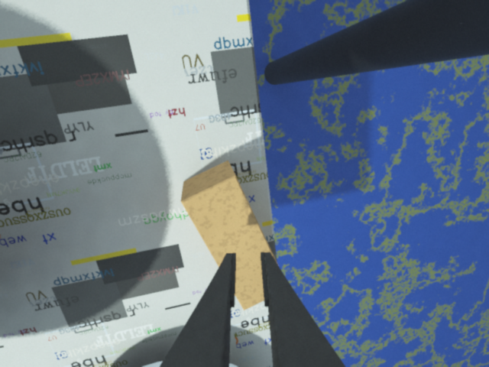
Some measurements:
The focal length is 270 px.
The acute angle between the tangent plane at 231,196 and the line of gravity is 90°.
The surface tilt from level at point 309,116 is 0°.
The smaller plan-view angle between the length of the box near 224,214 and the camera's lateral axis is 66°.
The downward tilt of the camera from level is 70°.
